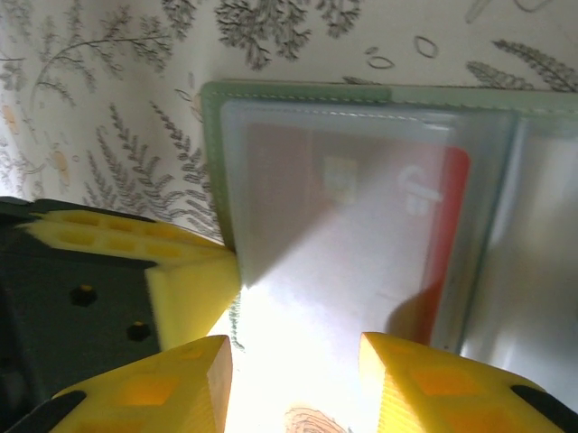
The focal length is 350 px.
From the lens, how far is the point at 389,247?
0.095m

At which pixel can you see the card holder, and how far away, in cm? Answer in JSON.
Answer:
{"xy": [210, 134], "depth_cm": 12.0}

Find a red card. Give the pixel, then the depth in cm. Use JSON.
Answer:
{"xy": [454, 202], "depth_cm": 8.1}

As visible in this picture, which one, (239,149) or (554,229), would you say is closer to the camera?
(554,229)

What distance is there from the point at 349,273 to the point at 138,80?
0.345 ft

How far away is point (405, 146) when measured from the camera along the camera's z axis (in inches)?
3.28

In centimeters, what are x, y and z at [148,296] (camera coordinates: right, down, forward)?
(-3.8, 2.1, 9.4)

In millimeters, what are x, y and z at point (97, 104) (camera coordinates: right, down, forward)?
(-85, -49, 153)

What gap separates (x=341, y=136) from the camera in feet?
0.302

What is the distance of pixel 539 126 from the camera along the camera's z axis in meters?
0.066

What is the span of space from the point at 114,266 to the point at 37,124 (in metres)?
0.159

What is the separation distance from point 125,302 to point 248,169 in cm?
5.3

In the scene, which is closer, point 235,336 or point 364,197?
point 364,197

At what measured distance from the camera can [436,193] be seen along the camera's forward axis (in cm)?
8.3

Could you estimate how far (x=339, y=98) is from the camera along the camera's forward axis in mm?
89

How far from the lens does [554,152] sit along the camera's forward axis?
0.065 m

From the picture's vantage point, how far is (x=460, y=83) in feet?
0.239
